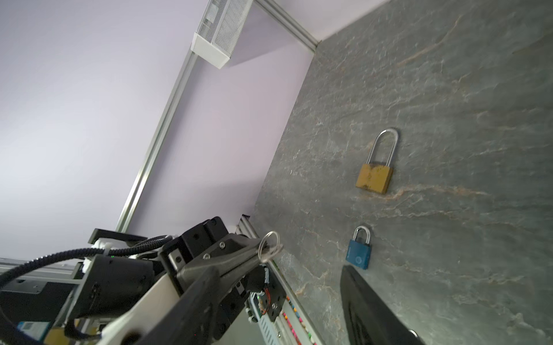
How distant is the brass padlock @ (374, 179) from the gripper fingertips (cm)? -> about 29.8 cm
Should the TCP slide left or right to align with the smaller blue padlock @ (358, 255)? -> right
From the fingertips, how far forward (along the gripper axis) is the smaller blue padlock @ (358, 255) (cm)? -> about 16.1 cm
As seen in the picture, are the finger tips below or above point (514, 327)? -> above
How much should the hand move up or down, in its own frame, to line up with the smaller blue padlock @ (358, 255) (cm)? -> down: 18.0 cm
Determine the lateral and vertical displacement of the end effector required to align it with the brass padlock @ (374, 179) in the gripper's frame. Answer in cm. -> right: 17.0 cm; down: 8.5 cm
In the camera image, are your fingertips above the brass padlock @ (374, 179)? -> no
